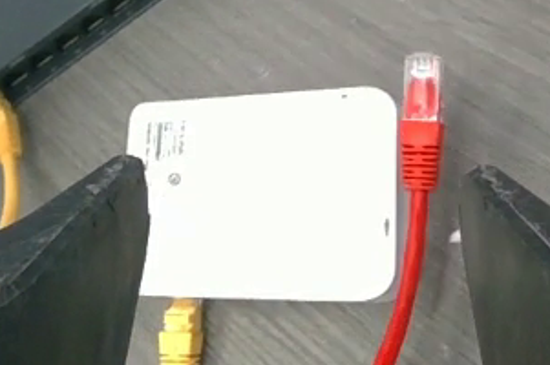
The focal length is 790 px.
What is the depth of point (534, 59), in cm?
27.8
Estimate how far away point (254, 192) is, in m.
0.267
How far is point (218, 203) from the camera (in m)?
0.271
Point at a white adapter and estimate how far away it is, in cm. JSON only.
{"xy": [271, 166], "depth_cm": 26.7}
